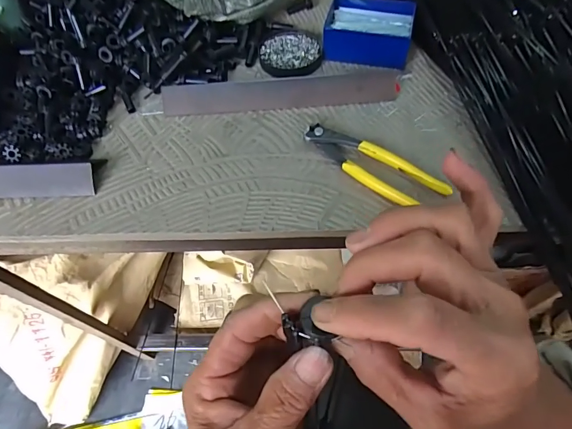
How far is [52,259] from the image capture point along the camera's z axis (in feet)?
2.381

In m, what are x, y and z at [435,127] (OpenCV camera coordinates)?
(0.175, -0.102, 0.446)

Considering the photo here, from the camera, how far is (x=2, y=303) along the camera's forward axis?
69.2cm

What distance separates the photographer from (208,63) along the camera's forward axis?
496 mm

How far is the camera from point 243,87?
0.473 meters

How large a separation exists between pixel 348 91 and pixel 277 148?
0.116 metres

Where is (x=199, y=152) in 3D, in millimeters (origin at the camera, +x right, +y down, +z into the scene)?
(-101, -73, 442)

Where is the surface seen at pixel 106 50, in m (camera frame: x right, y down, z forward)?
(-0.232, -0.213, 0.493)

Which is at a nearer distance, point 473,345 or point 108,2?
point 473,345

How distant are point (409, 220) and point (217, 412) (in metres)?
0.123

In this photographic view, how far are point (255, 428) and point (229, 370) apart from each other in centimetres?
2.8

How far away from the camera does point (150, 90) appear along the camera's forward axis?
0.499 meters

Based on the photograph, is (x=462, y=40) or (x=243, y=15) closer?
(x=462, y=40)

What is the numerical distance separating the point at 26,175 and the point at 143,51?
211 millimetres

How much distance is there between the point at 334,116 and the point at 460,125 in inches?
5.80

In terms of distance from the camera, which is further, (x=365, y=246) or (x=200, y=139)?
(x=200, y=139)

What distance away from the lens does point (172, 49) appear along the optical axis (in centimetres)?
49.9

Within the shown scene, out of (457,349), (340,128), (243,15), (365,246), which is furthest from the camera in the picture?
(243,15)

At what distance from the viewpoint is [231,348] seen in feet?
0.581

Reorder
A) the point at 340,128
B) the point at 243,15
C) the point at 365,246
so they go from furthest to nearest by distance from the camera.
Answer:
the point at 243,15, the point at 340,128, the point at 365,246

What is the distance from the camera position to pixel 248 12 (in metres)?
0.519

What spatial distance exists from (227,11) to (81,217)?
332 millimetres

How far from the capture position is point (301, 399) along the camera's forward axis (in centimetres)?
16.3
